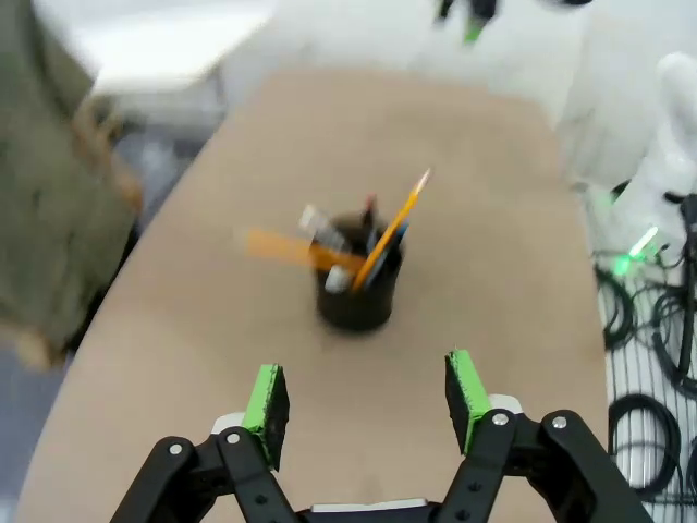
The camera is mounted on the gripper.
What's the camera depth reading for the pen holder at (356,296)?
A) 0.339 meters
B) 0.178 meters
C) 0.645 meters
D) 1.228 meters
A
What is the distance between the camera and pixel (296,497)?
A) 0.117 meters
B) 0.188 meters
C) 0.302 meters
C
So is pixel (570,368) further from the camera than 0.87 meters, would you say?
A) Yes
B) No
B
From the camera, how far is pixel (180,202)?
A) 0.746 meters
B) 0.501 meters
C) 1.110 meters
B
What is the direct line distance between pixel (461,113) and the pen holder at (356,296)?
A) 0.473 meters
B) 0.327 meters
A
